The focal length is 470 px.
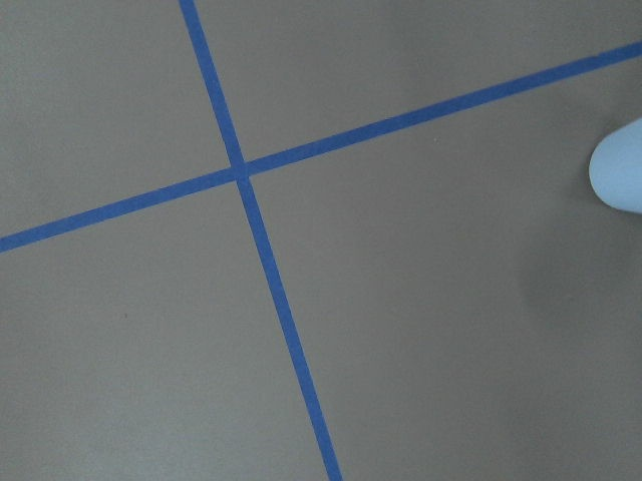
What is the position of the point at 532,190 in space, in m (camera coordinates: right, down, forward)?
(0.155, -0.038, 0.342)

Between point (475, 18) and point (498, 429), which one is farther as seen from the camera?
point (498, 429)

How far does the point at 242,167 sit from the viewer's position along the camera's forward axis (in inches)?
13.14

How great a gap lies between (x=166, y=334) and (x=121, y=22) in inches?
8.77

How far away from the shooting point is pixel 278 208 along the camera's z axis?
0.337 metres

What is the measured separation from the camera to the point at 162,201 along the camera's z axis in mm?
334

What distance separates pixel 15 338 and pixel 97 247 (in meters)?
0.092

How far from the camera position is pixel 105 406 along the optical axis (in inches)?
13.62

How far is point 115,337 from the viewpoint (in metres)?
0.342

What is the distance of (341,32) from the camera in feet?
1.076

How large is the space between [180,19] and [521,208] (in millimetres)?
278

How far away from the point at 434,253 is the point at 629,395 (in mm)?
190

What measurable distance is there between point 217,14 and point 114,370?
0.267 meters

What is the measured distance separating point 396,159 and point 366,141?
25 millimetres

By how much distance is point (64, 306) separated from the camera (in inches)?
13.33

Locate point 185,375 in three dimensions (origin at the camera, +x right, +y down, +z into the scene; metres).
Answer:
(-0.101, 0.099, 0.346)

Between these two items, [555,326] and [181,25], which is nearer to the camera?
[181,25]

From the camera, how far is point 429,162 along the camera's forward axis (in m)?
0.337

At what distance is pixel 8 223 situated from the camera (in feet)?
1.091

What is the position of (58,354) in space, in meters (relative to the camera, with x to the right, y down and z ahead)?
(-0.193, 0.082, 0.342)
